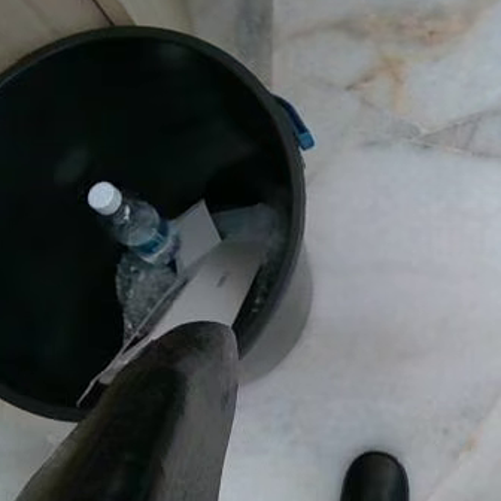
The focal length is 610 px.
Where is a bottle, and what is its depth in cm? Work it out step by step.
Pixel: (134, 222)
Edges: (119, 240), (146, 203)
Size in the image = √((146 - 119)² + (240 - 203)²) = 46 px
Physical size ≈ 4.8 cm
Distance from the camera = focal length × physical size / size in the image = 610 × 4.8 / 46 = 63.7 cm
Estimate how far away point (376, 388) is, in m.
0.671
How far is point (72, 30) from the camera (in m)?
0.469
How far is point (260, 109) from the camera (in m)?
0.454
